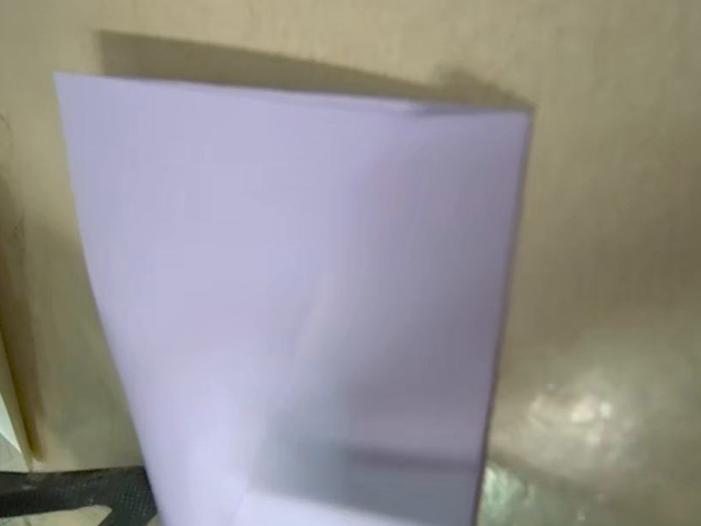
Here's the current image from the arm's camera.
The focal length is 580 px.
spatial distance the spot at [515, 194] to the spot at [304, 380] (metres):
0.05
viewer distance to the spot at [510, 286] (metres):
0.08
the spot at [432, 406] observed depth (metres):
0.09
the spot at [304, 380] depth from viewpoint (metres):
0.11
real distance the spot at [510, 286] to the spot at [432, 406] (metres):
0.02
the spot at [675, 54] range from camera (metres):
0.06
